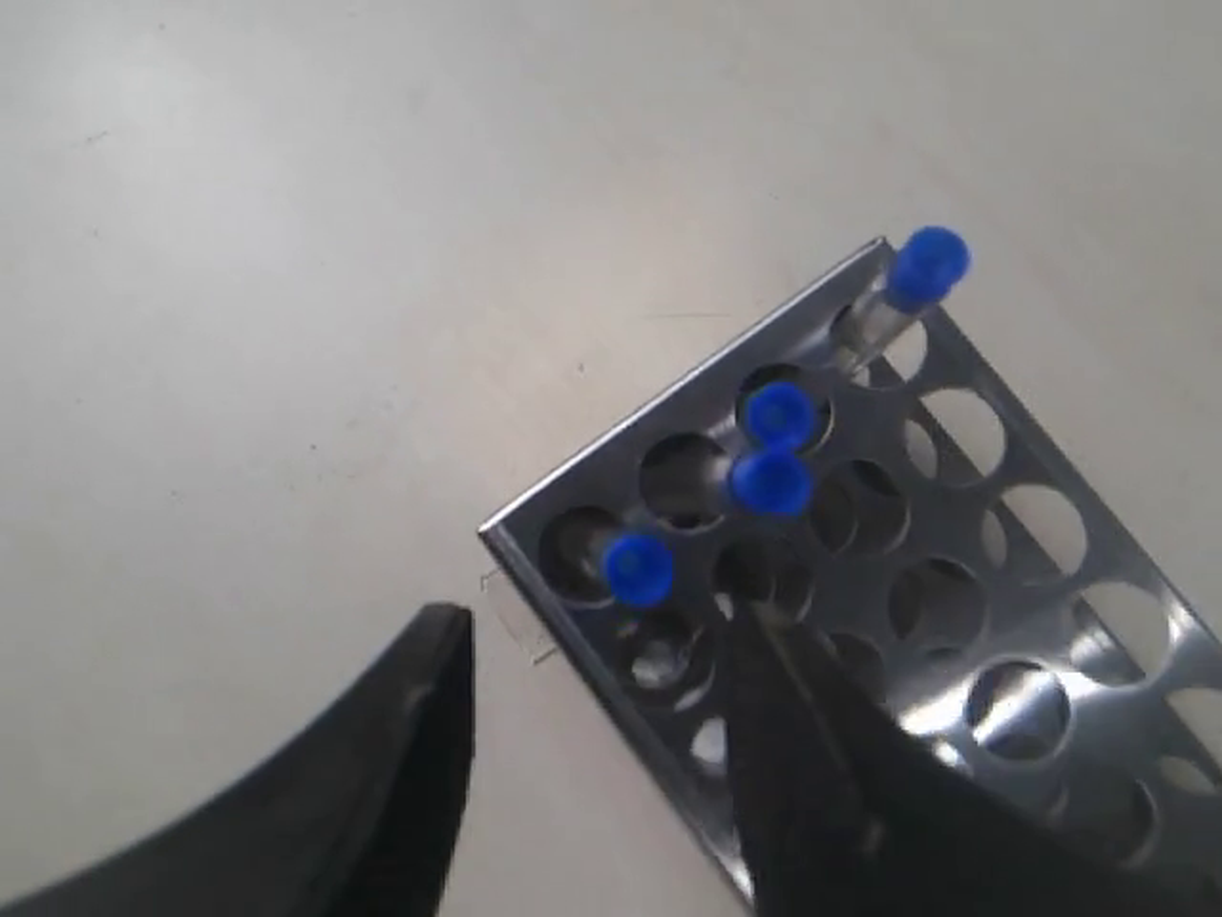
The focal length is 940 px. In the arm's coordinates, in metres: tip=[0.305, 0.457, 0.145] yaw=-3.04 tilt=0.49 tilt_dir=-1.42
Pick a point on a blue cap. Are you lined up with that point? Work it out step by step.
Blue cap: pixel (936, 258)
Going straight down, the gripper lands at: (608, 626)
Offset right in the image ≈ 0.056 m
Offset up in the image ≈ 0.066 m
Image right, in the arm's axes = (cos(yaw), sin(yaw)) = (cos(-3.04), sin(-3.04)) = (-0.995, -0.101)
Image up, in the arm's axes = (-sin(yaw), cos(yaw)) = (0.101, -0.995)
Move = offset right × image right + offset up × image up = 0.056 × (-0.995, -0.101) + 0.066 × (0.101, -0.995) = (-0.049, -0.071) m
Goal = tip + move = (0.305, 0.457) + (-0.049, -0.071) = (0.256, 0.386) m
Length of the move = √((-0.049)² + (-0.071)²) = 0.086 m
Lined up (within 0.02 m)? 0.086 ≥ 0.02, so no
